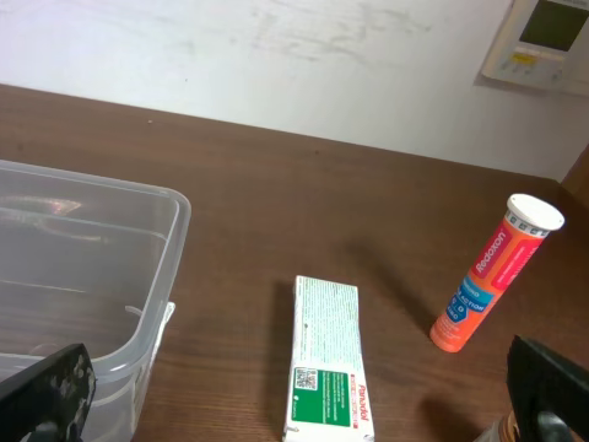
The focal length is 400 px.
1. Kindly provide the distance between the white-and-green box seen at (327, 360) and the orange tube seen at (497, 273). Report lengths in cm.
13.3 centimeters.
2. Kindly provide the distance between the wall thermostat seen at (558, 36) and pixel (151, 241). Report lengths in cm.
61.9 centimeters.
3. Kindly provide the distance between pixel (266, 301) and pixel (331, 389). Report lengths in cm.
10.4 centimeters.
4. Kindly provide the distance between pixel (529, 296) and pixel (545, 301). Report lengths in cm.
1.8 centimeters.
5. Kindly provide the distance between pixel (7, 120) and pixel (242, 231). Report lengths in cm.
32.6 centimeters.
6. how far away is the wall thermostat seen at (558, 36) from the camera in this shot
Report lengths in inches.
22.2 inches.
